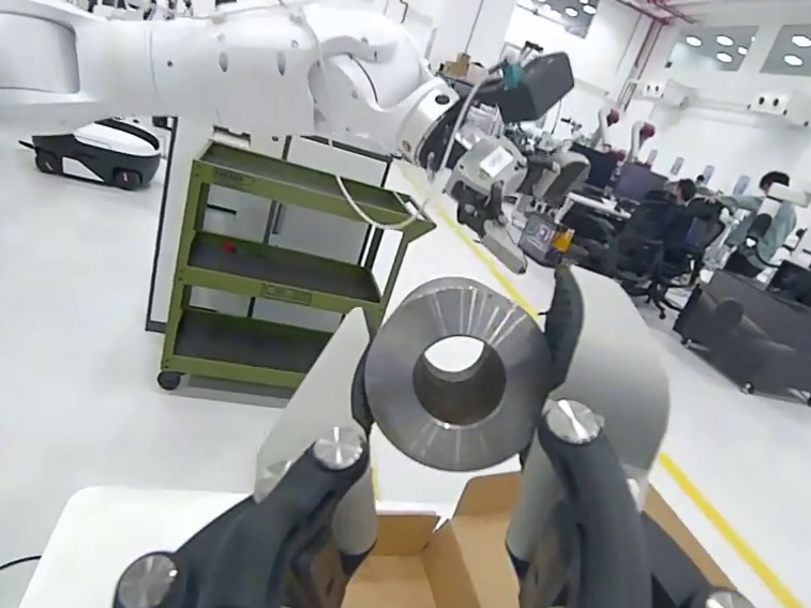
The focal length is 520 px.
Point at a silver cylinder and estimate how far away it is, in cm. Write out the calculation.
Location: (476, 416)
Edge pixels: (425, 465), (487, 288)
Apparent size = √((487 - 425)² + (465 - 288)²) = 188 px
True size ≈ 4.0 cm
Distance = focal length × true size / apparent size = 520 × 4.0 / 188 = 11.1 cm
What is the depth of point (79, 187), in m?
2.717
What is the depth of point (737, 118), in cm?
602.6
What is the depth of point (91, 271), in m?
2.057
